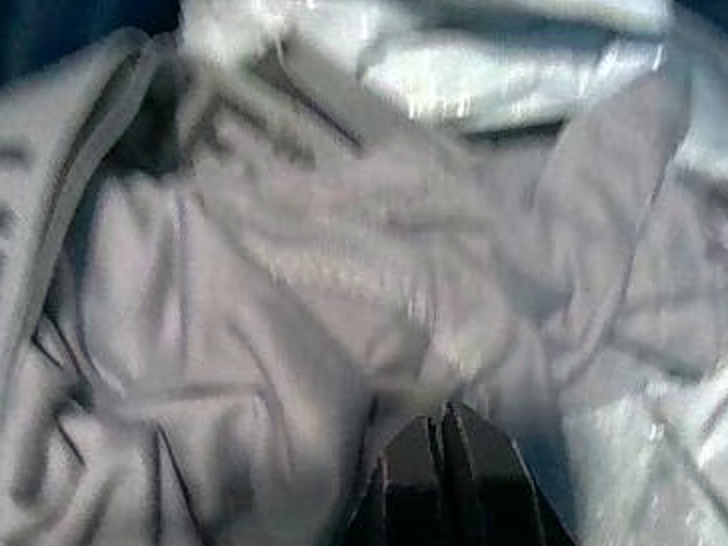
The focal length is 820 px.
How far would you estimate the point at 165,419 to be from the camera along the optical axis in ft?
0.37

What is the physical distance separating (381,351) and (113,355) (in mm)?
41

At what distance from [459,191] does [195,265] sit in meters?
0.05

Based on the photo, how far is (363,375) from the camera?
0.410ft

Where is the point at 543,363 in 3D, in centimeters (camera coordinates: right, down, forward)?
(2.9, 1.5, 13.3)

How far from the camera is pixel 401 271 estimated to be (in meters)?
0.14

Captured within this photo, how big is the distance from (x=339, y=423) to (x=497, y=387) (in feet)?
0.09

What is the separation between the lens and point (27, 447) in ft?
0.35

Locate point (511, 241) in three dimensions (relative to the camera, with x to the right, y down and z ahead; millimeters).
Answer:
(25, -5, 143)

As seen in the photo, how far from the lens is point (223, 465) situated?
110 millimetres

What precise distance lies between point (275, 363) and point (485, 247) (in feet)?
0.14

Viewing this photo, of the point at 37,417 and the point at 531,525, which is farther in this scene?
the point at 37,417

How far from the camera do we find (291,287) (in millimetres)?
134

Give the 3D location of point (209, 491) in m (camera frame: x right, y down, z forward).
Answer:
(-0.021, 0.030, 0.108)

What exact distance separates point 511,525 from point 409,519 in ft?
0.03

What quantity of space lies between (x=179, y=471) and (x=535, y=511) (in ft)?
0.17

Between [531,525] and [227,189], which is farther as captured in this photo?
[227,189]

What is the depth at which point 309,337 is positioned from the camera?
127 mm

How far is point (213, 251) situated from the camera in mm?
133

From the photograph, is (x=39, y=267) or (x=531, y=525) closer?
(x=531, y=525)

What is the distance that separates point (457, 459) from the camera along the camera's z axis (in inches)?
3.50
